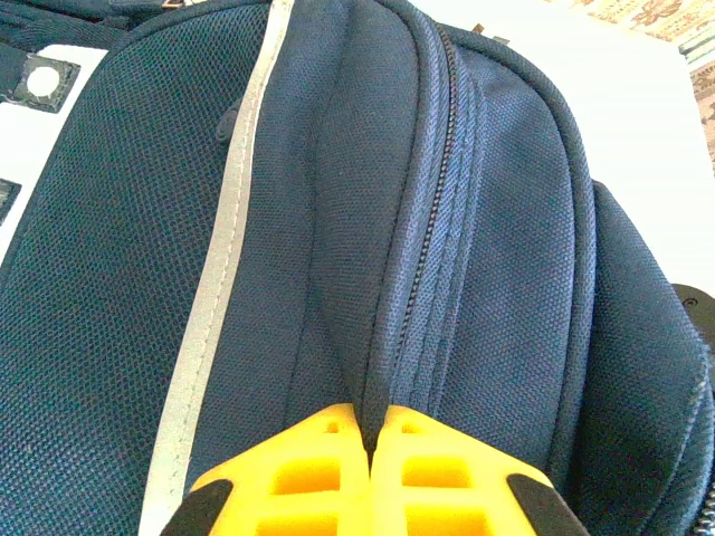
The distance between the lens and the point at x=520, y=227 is 115 mm.
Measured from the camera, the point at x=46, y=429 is 116 mm away.
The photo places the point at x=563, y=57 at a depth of 552 mm.
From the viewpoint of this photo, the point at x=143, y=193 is 132 mm away.
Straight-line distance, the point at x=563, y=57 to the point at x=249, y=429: 610 mm.
